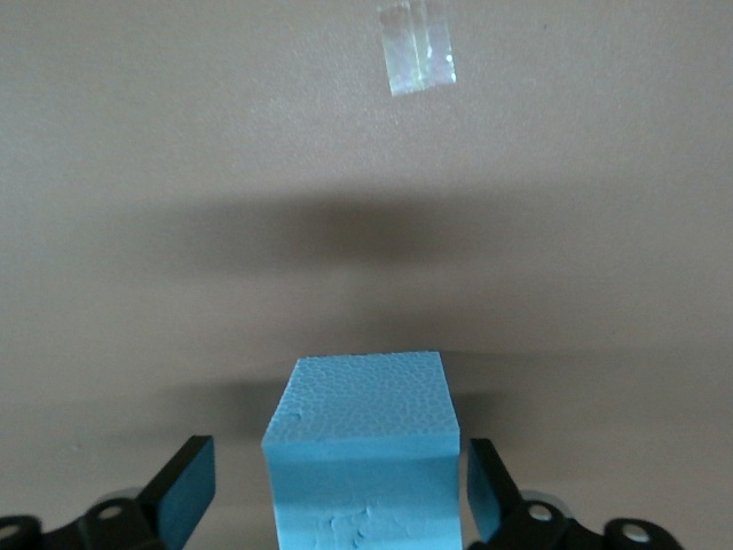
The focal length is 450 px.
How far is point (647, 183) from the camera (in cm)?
15.9
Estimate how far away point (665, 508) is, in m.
0.198
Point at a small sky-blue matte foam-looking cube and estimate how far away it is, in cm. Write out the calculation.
Location: (362, 440)
Opposite edges: (265, 452), (458, 450)
Size in pixels = sqrt((458 - 265)^2 + (452 - 450)^2) = 193 px
Real size: about 5.5 cm
Distance = focal length * real size / size in pixels = 450 * 5.5 / 193 = 12.8 cm
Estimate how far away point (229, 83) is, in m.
0.153
